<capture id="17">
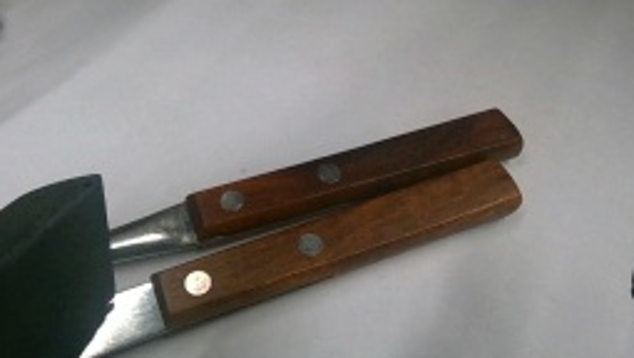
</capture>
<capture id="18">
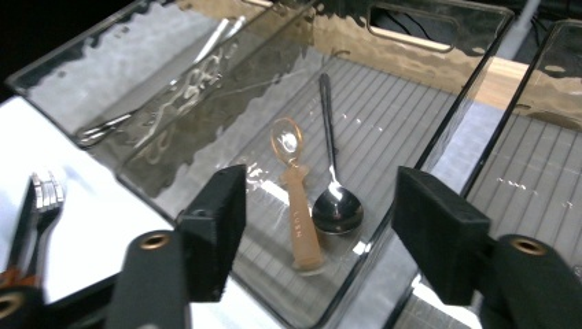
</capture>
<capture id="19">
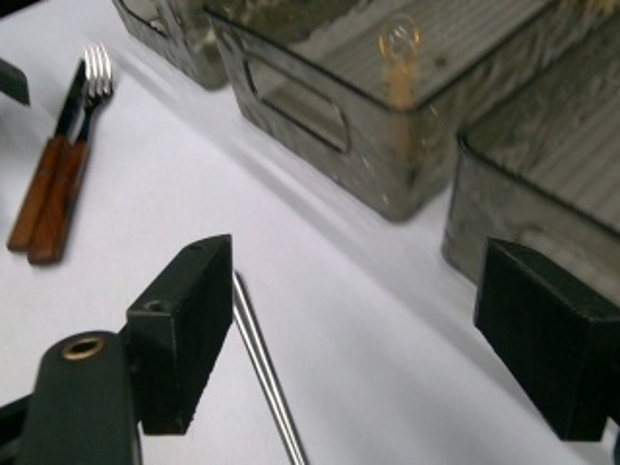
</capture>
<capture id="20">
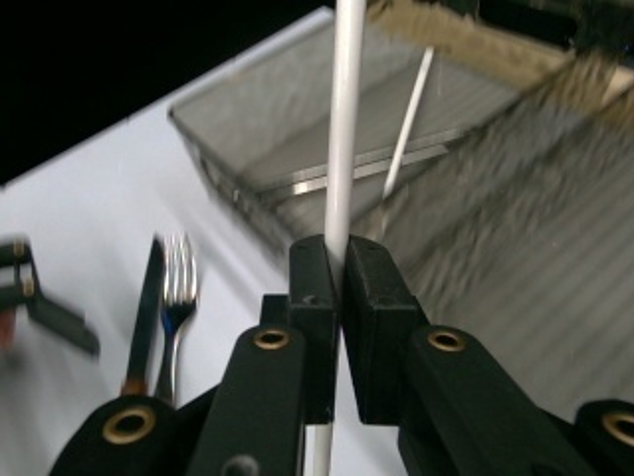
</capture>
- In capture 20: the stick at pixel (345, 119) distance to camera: 8.7 cm
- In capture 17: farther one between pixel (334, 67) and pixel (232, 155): pixel (334, 67)
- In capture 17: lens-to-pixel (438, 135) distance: 15.8 cm
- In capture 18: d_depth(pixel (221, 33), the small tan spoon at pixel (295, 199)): 16.0 cm
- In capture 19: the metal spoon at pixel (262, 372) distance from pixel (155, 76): 26.7 cm
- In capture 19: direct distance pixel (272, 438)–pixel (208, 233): 11.6 cm
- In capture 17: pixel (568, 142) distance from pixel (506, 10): 6.8 cm
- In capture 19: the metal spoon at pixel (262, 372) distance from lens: 19.0 cm
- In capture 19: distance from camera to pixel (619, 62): 23.0 cm
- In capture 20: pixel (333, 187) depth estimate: 9.2 cm
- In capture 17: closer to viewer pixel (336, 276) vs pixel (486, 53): pixel (336, 276)
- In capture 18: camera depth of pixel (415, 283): 19.0 cm
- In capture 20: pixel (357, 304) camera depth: 8.2 cm
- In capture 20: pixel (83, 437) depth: 5.1 cm
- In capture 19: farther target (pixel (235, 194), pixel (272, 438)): pixel (235, 194)
